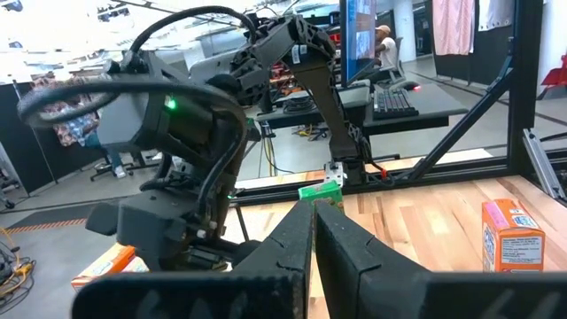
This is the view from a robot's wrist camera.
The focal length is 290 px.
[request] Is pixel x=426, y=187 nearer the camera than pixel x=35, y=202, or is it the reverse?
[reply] I'd say pixel x=426, y=187.
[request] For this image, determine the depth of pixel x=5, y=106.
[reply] It's roughly 4.06 meters from the lens.
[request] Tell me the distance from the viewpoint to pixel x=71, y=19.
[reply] Somewhere near 4.69 meters.
